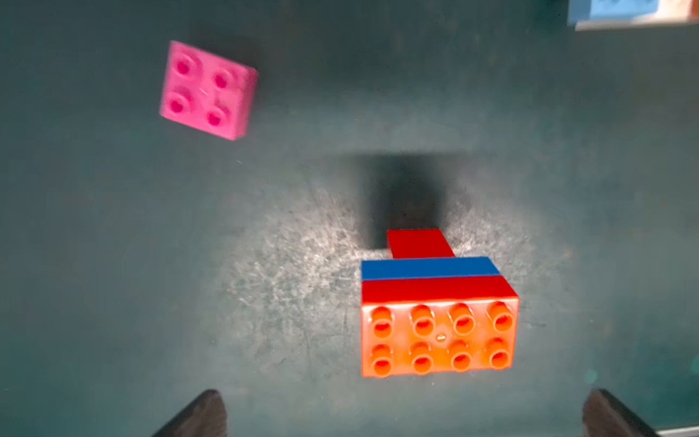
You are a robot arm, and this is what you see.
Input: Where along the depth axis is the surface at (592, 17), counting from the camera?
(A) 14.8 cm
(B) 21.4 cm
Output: (A)
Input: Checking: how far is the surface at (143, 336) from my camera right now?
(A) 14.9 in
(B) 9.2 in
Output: (B)
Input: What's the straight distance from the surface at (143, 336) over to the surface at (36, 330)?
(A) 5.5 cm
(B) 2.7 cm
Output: (A)
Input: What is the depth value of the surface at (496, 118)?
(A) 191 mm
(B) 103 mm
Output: (A)
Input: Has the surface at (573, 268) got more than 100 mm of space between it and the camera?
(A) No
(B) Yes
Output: (B)
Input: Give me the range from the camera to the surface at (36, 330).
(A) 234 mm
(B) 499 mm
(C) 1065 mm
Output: (A)
